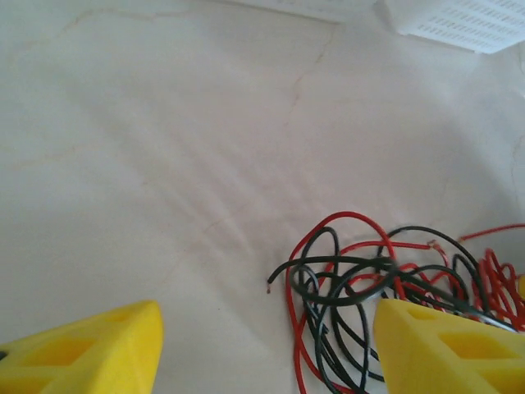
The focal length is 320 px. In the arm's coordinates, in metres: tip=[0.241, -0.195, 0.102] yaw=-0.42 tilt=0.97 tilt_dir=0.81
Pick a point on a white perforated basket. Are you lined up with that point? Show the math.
White perforated basket: pixel (486, 26)
Going straight down, the gripper lands at: (195, 331)
Gap right in the picture ≈ 0.283 m
Gap up in the picture ≈ 0.309 m
Picture right, in the arm's axes = (cos(yaw), sin(yaw)) = (cos(-0.42), sin(-0.42)) = (0.913, -0.408)
Picture up, in the arm's axes = (-sin(yaw), cos(yaw)) = (0.408, 0.913)
Move = gap right * picture right + gap up * picture up = 0.283 * (0.913, -0.408) + 0.309 * (0.408, 0.913) = (0.384, 0.167) m
New position = tip + move = (0.241, -0.195) + (0.384, 0.167) = (0.625, -0.028) m
Length of the move = sqrt(0.384^2 + 0.167^2) = 0.419 m
Lined up (within 0.02 m)? 0.419 >= 0.02, so no
